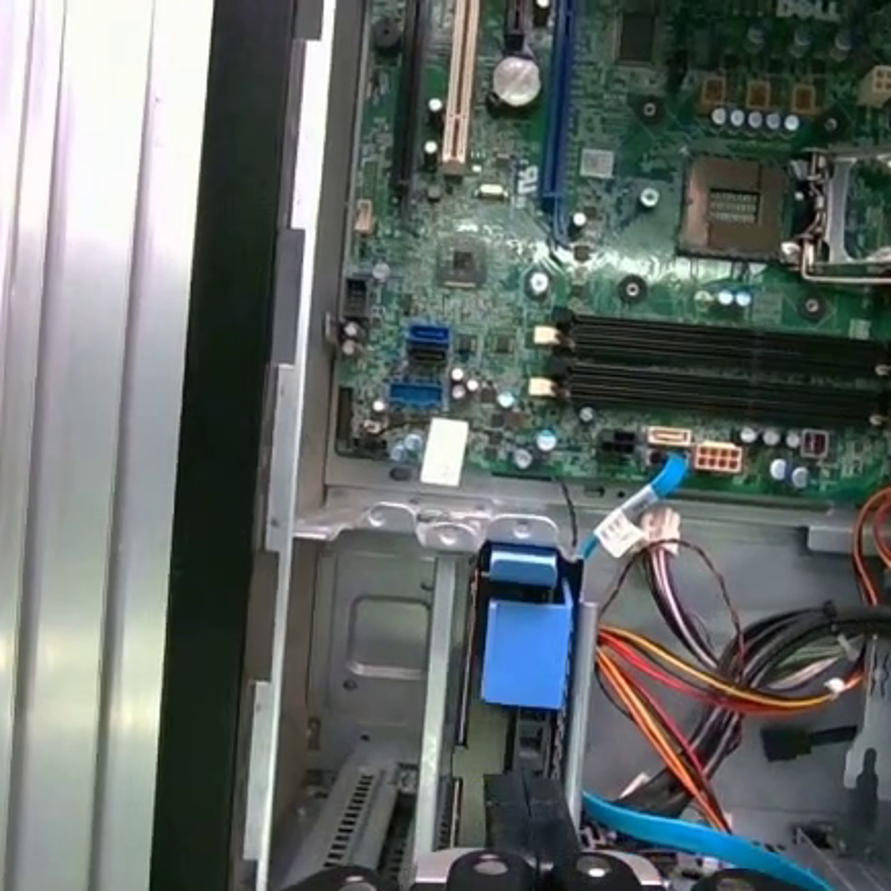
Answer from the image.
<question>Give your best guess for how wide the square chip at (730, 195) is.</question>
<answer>4.0 cm</answer>
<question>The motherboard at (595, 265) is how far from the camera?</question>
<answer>33.7 cm</answer>
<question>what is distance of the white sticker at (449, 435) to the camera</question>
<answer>28.4 cm</answer>
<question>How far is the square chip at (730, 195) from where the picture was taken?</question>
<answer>33.4 cm</answer>
